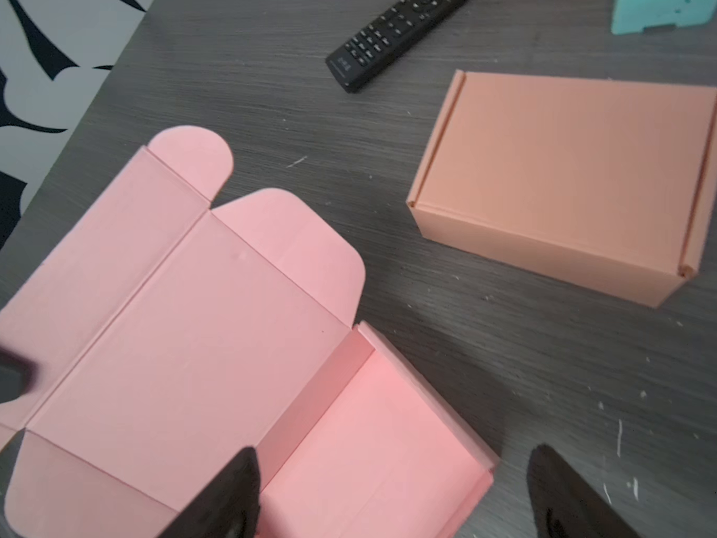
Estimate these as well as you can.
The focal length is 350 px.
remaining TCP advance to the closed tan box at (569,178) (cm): 13.1
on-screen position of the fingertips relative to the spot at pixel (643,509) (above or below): above
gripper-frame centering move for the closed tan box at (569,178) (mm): 98 right, 39 up
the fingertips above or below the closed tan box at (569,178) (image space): below
